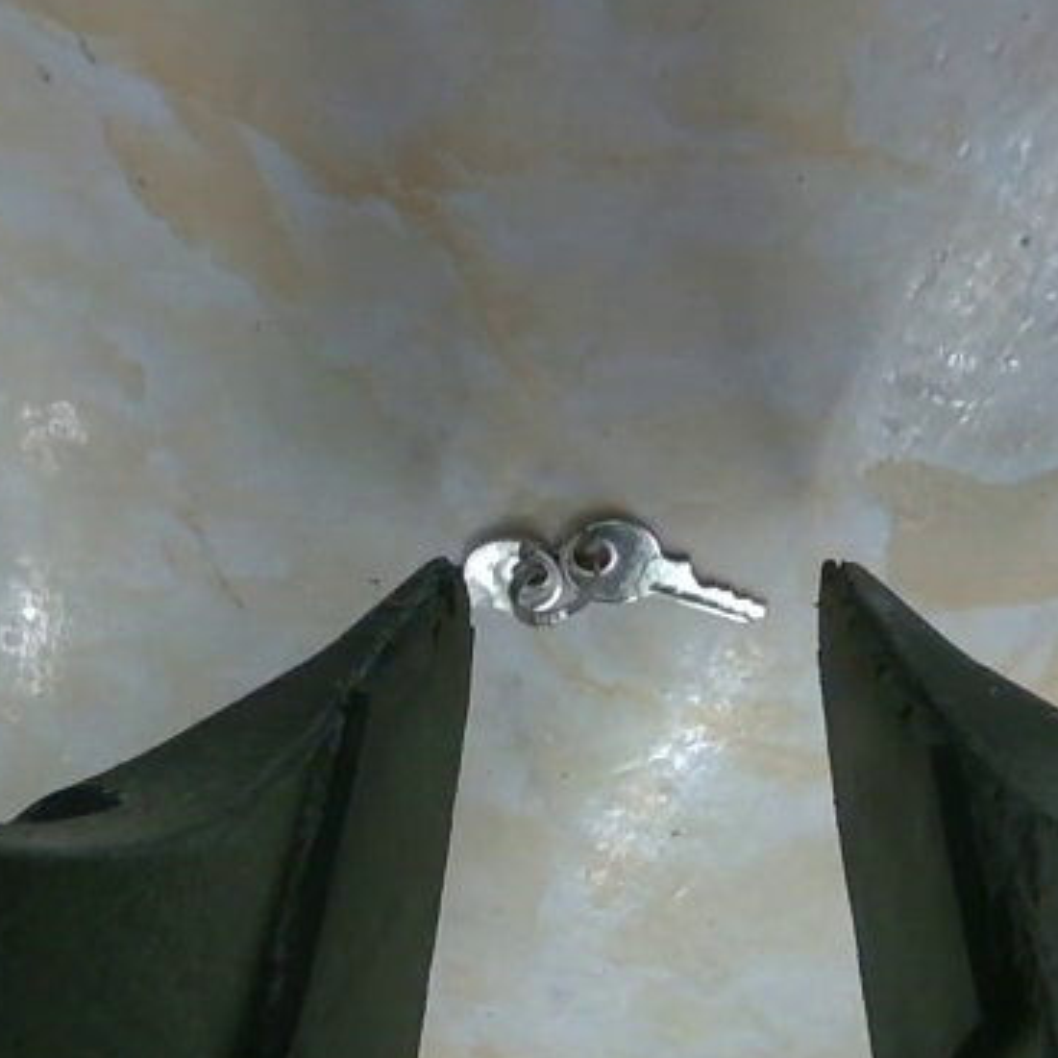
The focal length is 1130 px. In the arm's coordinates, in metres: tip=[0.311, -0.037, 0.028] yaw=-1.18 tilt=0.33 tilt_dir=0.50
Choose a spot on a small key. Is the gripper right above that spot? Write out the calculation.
Small key: at (615, 563)
Going straight down, the gripper lands at: (653, 520)
Gap right in the image ≈ -0.007 m
Gap up in the image ≈ -0.008 m
Image right, in the arm's axes = (cos(yaw), sin(yaw)) = (cos(-1.18), sin(-1.18)) = (0.381, -0.925)
Image up, in the arm's axes = (-sin(yaw), cos(yaw)) = (0.925, 0.381)
Move = gap right · image right + gap up · image up = -0.007 · (0.381, -0.925) + (-0.008) · (0.925, 0.381) = (-0.010, 0.003) m
Goal = tip + move = (0.311, -0.037) + (-0.010, 0.003) = (0.301, -0.034) m
Length of the move = √((-0.010)² + 0.003²) = 0.010 m
Lined up (within 0.02 m)? 0.010 < 0.02, so yes
